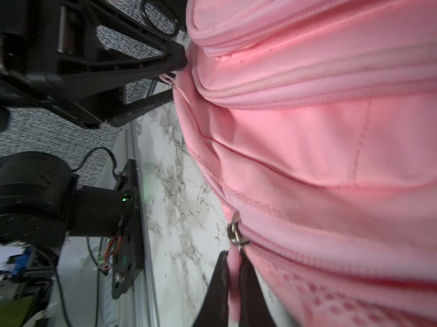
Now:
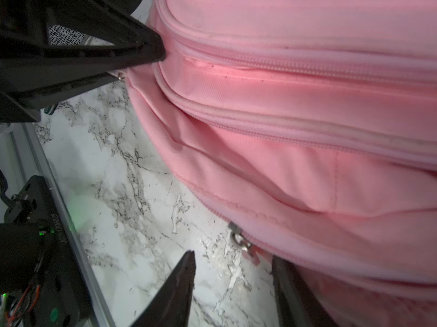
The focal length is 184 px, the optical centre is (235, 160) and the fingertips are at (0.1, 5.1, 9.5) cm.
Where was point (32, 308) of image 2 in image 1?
[116, 251]
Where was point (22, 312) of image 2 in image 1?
[112, 253]
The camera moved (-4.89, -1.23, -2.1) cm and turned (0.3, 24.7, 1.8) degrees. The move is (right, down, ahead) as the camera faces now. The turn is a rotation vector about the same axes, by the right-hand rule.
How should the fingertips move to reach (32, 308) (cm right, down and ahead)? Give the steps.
In image 1: (116, 251)
Lens distortion: small
Corrected for the turn = (116, 251) rotated by (-0.3, -24.7, -1.8) degrees = (-50, 311)
Disparity in x = -50 - 32 = -82 px
Pixels from centre = -50 - 235 = -285 px
Depth = (focal length · move right - pixels from centre · move ahead) / disparity = (184 · (-4.89) - (-285) · (-2.1)) / (-82) = (-899.76 - 598.5) / (-82) = -1498.26 / (-82) = 18.3 cm
Right of the camera ≈ -20.2 cm
Down from the camera ≈ 13.8 cm
From the fingertips = (right, down, depth) - fingertips = (-20.2, 13.8, 18.3) - (0.1, 5.1, 9.5) = (-20.3, 8.7, 8.8) cm
Between the fingers? no
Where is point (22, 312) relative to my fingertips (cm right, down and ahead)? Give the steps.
In image 1: (112, 253)
Lens distortion: small
Corrected for the turn = (112, 253) rotated by (-0.3, -24.7, -1.8) degrees = (-60, 317)
Disparity in x = -60 - 22 = -82 px
Pixels from centre = -60 - 235 = -295 px
Depth = (focal length · move right - pixels from centre · move ahead) / disparity = (184 · (-4.89) - (-295) · (-2.1)) / (-82) = (-899.76 - 619.5) / (-82) = -1519.26 / (-82) = 18.5 cm
Right of the camera ≈ -21.5 cm
Down from the camera ≈ 14.4 cm
From the fingertips = (right, down, depth) - fingertips = (-21.5, 14.4, 18.5) - (0.1, 5.1, 9.5) = (-21.6, 9.3, 9.0) cm
Between the fingers? no
